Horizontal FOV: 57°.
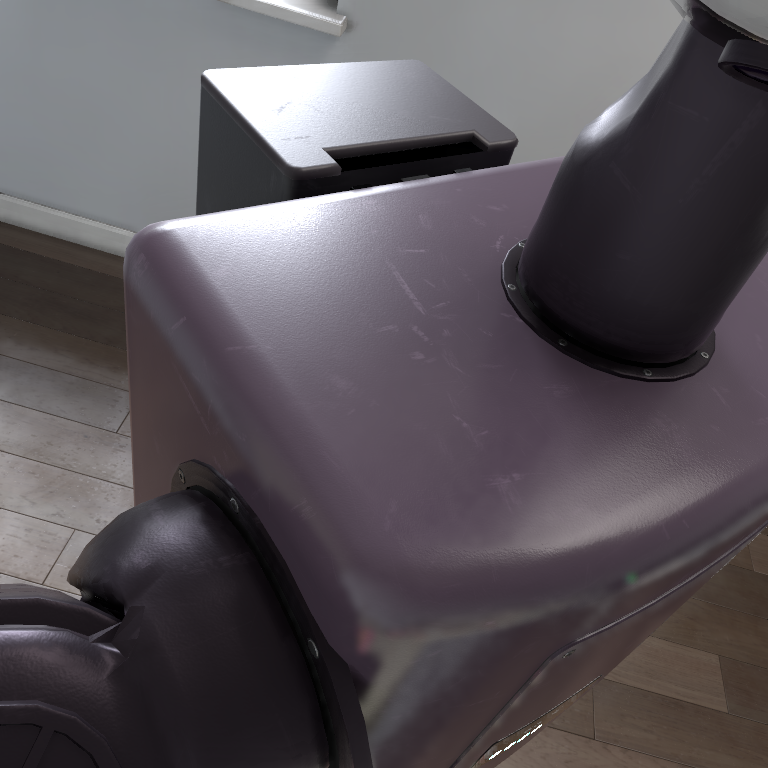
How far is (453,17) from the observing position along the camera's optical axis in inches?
63.94

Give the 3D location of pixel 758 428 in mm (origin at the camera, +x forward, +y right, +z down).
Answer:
(227, 120, 14)

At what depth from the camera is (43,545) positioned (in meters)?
1.535

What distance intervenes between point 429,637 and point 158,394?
0.127m

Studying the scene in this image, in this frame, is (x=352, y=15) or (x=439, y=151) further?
(x=352, y=15)

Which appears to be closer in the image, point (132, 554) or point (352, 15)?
point (132, 554)

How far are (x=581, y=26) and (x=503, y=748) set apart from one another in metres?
1.646

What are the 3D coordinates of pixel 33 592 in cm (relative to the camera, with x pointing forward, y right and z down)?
(18.5, -9.1, 5.4)

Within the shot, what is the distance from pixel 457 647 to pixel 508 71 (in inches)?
67.93

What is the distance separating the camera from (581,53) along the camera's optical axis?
162.7cm

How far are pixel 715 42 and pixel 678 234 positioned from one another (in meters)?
0.054

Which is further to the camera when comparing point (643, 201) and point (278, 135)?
point (278, 135)

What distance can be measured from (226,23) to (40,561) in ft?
4.306

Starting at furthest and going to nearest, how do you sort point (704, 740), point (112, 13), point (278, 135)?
point (112, 13) > point (704, 740) > point (278, 135)

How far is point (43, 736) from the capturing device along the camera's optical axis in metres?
0.156

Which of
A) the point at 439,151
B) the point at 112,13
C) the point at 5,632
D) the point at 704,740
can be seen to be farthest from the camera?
the point at 112,13

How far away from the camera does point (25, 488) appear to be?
162.0 cm

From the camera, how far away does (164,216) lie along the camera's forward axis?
2135mm

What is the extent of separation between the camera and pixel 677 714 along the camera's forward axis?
1.584 metres

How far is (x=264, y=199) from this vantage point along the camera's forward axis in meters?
0.311

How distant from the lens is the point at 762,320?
0.274 metres

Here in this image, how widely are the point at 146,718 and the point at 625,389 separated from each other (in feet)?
0.540

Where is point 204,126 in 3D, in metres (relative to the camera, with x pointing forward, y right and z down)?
(0.340, -0.086, -0.123)
